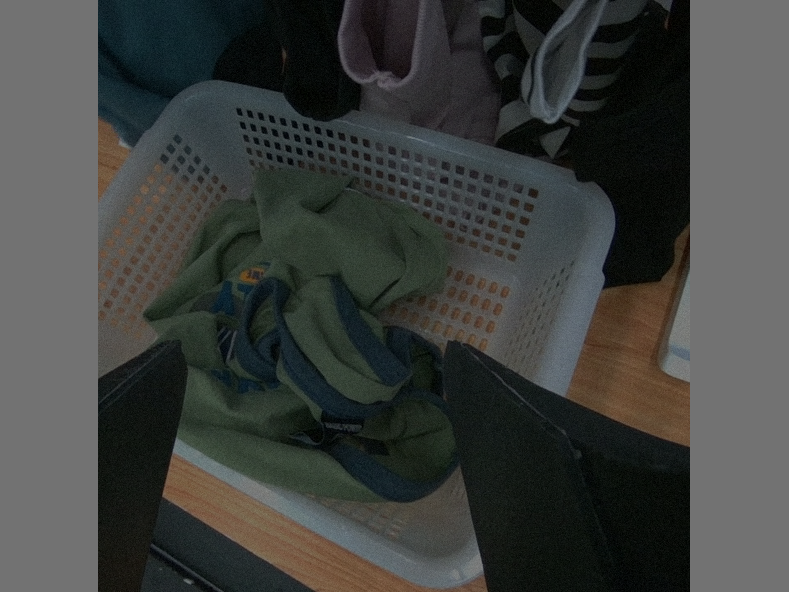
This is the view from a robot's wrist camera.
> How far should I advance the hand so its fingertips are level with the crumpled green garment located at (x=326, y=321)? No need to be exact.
13 cm
